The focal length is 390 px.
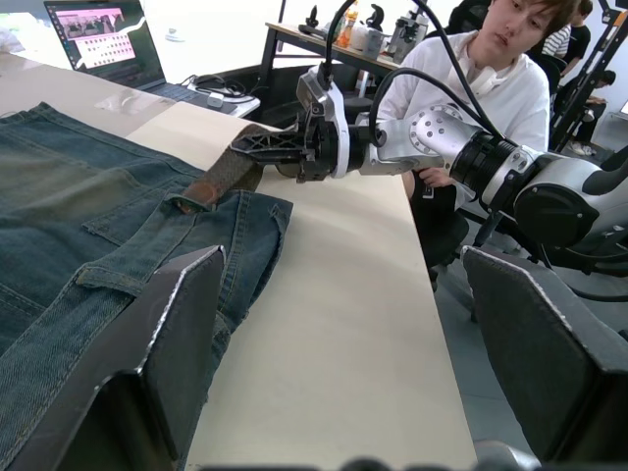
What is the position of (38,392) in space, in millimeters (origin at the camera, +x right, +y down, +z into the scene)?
(-140, 84, 197)

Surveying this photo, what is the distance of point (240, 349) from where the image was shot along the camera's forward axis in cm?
27.2

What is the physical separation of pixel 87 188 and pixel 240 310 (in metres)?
0.214

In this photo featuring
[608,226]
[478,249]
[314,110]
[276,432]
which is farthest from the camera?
[314,110]

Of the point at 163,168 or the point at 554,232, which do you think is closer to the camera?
the point at 554,232

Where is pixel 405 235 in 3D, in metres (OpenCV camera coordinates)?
(0.113, 0.007, 0.458)

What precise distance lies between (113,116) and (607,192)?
59.0 centimetres

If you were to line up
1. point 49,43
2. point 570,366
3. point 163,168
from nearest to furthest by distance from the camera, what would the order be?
point 570,366
point 163,168
point 49,43

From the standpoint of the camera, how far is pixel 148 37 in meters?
1.153

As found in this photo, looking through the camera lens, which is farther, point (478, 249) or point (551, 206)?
point (551, 206)

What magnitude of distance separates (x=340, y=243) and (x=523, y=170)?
19.0cm

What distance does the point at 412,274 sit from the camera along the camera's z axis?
396 mm

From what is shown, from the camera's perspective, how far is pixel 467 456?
24.2 cm

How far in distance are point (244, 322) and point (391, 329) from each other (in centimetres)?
12.3

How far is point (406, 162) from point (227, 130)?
31.4 cm

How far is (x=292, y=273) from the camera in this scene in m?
0.357

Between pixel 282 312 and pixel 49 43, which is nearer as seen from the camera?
pixel 282 312

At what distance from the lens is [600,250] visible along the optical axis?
0.322 metres

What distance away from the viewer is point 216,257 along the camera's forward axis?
0.322 ft

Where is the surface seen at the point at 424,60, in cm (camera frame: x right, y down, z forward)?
(32.1, -47.9, 108.3)

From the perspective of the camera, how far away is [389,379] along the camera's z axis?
281 mm

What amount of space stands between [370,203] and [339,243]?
0.120 metres

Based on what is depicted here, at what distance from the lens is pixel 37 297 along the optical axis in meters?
0.250
